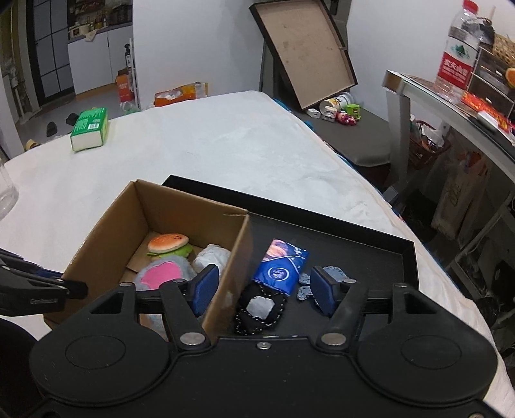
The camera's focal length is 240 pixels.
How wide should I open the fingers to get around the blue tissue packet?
About 0.045 m

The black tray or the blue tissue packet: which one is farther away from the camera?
The black tray

